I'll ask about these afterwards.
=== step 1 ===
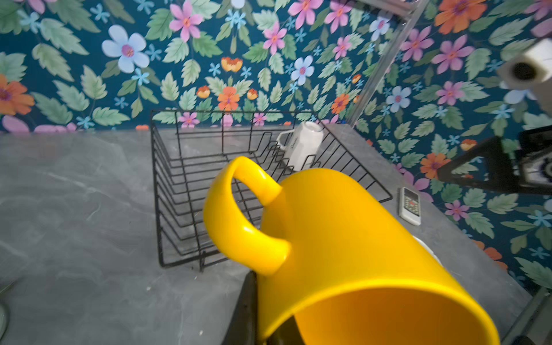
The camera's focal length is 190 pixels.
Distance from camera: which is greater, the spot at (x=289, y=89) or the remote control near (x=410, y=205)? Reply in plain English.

Comparing the remote control near (x=410, y=205) and the spot at (x=289, y=89), the more distant object is the spot at (x=289, y=89).

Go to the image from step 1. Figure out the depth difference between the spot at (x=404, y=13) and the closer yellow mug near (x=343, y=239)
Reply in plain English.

With the yellow mug near (x=343, y=239) set to zero depth, the spot at (x=404, y=13) sits at 55.9 cm.

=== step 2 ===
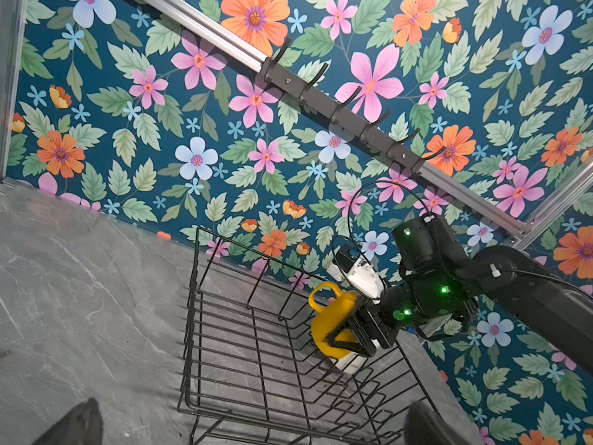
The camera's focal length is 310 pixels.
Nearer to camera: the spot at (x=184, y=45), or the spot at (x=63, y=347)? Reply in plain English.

Between the spot at (x=184, y=45) and the spot at (x=63, y=347), the one closer to the camera is the spot at (x=63, y=347).

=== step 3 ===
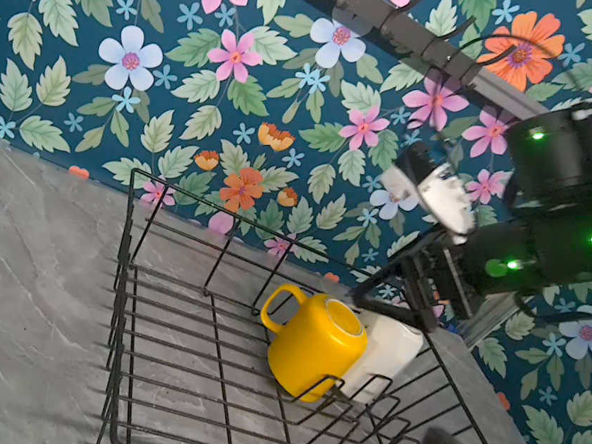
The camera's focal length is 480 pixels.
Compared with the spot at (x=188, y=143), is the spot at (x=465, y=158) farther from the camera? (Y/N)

Y

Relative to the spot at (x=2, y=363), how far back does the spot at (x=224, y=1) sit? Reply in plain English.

The depth of the spot at (x=224, y=1) minus the depth of the spot at (x=2, y=363) comes out to 21.2 cm.

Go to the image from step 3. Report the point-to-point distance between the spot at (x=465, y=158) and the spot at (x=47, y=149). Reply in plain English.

The distance separating the spot at (x=465, y=158) and the spot at (x=47, y=149) is roughly 68.2 cm.

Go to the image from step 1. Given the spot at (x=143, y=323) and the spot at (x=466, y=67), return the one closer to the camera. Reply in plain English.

Between the spot at (x=143, y=323) and the spot at (x=466, y=67), the one that comes first in depth is the spot at (x=143, y=323).

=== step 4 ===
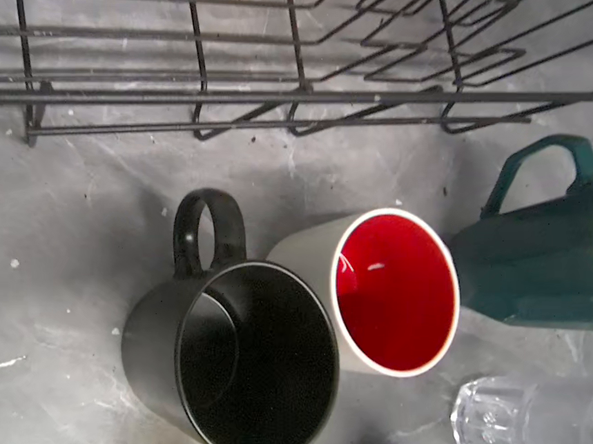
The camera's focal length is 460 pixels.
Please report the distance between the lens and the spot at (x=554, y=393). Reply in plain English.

The estimated depth of the spot at (x=554, y=393) from the camera is 34.5 cm.

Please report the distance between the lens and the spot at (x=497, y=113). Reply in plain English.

The distance from the camera to the spot at (x=497, y=113) is 48.2 cm.

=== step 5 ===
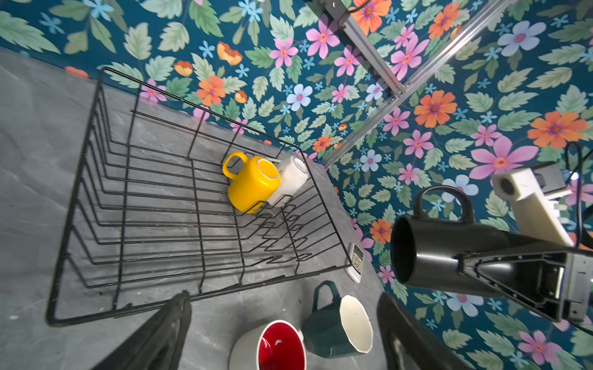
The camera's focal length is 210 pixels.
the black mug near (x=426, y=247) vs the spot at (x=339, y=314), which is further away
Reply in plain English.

Out of the black mug near (x=426, y=247) and the spot at (x=339, y=314), the one further from the camera is the spot at (x=339, y=314).

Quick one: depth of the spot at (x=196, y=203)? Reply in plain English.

In this image, the depth of the spot at (x=196, y=203) is roughly 40.8 cm.

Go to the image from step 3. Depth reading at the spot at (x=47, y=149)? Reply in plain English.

The distance from the camera to the spot at (x=47, y=149) is 65.2 cm.

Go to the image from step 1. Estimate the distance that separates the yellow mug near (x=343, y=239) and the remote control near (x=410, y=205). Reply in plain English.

The yellow mug near (x=343, y=239) and the remote control near (x=410, y=205) sit about 64.2 cm from each other.

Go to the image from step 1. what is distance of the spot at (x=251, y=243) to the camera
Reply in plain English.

The spot at (x=251, y=243) sits 6.6 cm from the camera.

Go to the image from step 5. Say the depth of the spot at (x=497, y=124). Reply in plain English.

The depth at the spot at (x=497, y=124) is 59.4 cm.

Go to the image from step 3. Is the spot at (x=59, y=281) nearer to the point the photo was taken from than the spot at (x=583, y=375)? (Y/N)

Y

